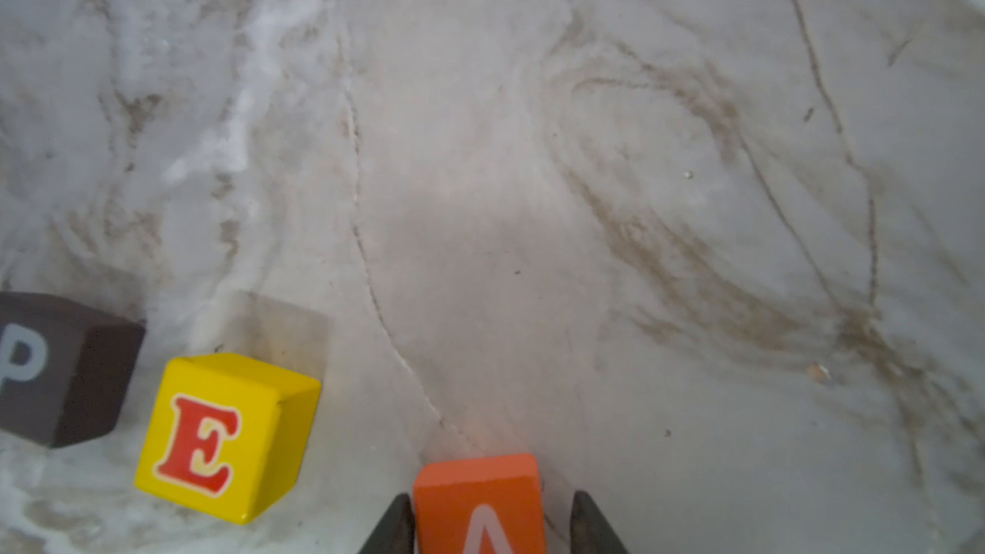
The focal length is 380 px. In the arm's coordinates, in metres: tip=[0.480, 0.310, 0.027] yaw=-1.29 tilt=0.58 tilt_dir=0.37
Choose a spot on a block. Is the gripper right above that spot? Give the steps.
Block: at (484, 542)
Going straight down, the gripper lands at: (495, 513)
Error right in the image ≈ -0.002 m
Error up in the image ≈ -0.002 m
Image right, in the arm's axes = (cos(yaw), sin(yaw)) = (cos(-1.29), sin(-1.29)) = (0.277, -0.961)
Image up, in the arm's axes = (-sin(yaw), cos(yaw)) = (0.961, 0.277)
Move = error right × image right + error up × image up = -0.002 × (0.277, -0.961) + (-0.002) × (0.961, 0.277) = (-0.002, 0.001) m
Goal = tip + move = (0.480, 0.310) + (-0.002, 0.001) = (0.478, 0.311) m
Distance to move = √((-0.002)² + 0.001²) = 0.002 m
Lined up (within 0.02 m)? 0.002 < 0.02, so yes
